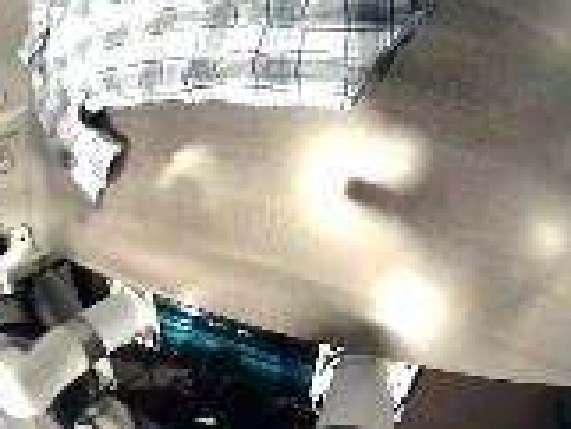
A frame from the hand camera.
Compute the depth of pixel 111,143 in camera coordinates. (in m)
0.269 m or so.
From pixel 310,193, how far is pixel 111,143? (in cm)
Around 22.8 cm.
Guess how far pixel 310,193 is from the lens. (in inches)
The depth is 9.4 in.
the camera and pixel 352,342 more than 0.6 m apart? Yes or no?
no
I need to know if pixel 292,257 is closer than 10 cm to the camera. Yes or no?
no
